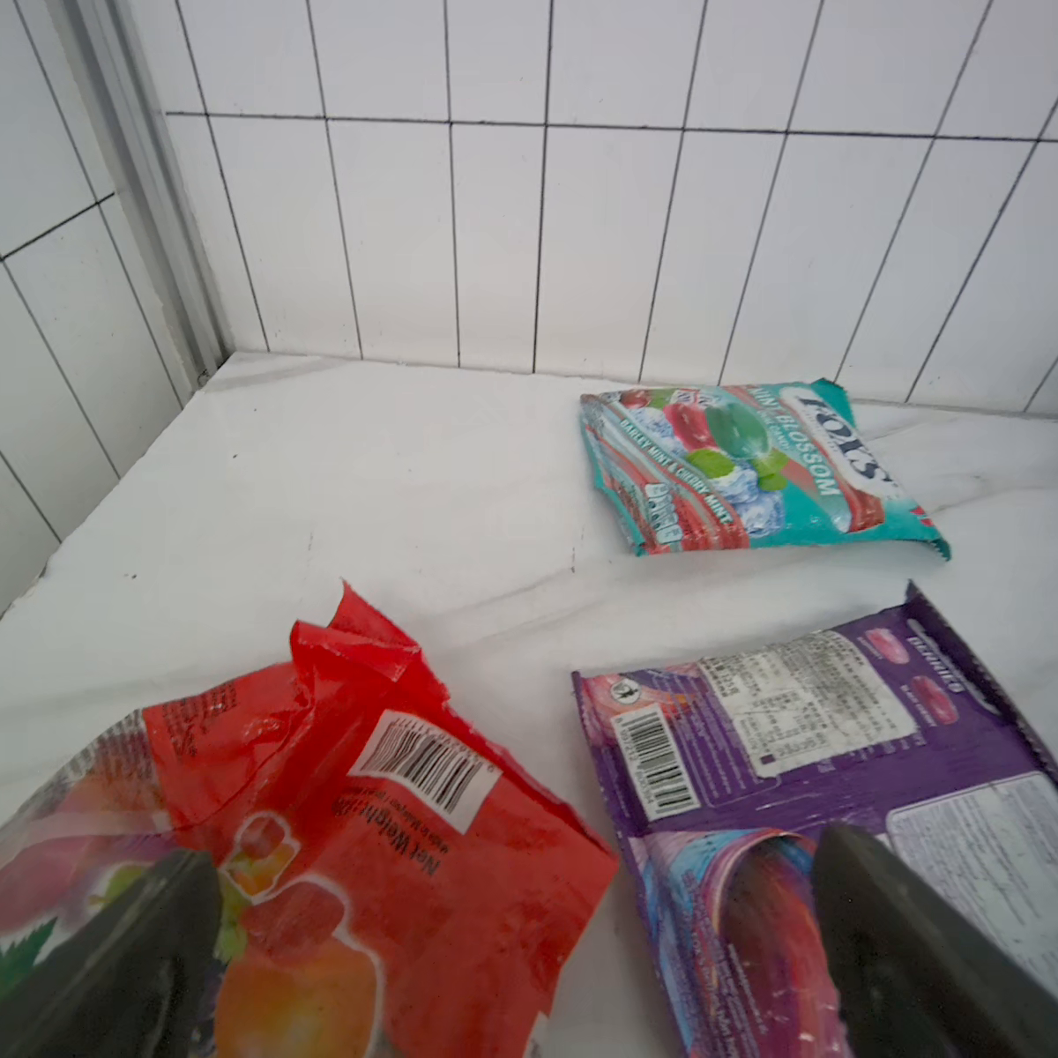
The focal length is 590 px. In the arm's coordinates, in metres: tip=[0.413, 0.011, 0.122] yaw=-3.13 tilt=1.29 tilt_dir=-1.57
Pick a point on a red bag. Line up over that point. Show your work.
Red bag: pixel (413, 879)
Going straight down, the gripper lands at: (479, 966)
Error right in the picture ≈ -0.016 m
Error up in the picture ≈ 0.018 m
Picture right, in the arm's axes = (cos(yaw), sin(yaw)) = (cos(-3.13), sin(-3.13)) = (-1.000, -0.012)
Picture up, in the arm's axes = (-sin(yaw), cos(yaw)) = (0.012, -1.000)
Move = error right × picture right + error up × picture up = -0.016 × (-1.000, -0.012) + 0.018 × (0.012, -1.000) = (0.016, -0.018) m
Goal = tip + move = (0.413, 0.011) + (0.016, -0.018) = (0.429, -0.007) m
Length of the move = √(0.016² + (-0.018)²) = 0.024 m
Lined up before moving (within 0.02 m)? 0.024 ≥ 0.02, so no
